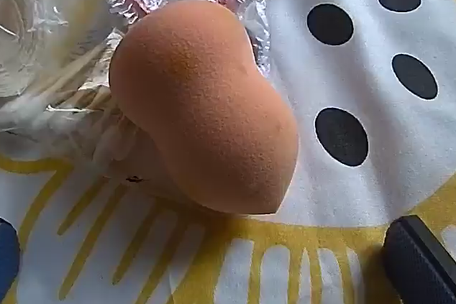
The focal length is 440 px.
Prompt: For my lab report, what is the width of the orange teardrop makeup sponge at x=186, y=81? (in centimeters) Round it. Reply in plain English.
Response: The orange teardrop makeup sponge at x=186, y=81 has a width of 3 centimeters.

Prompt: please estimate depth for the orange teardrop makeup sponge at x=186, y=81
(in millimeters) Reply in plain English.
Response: Relative to the camera, the orange teardrop makeup sponge at x=186, y=81 sits at a depth of 99 millimeters.

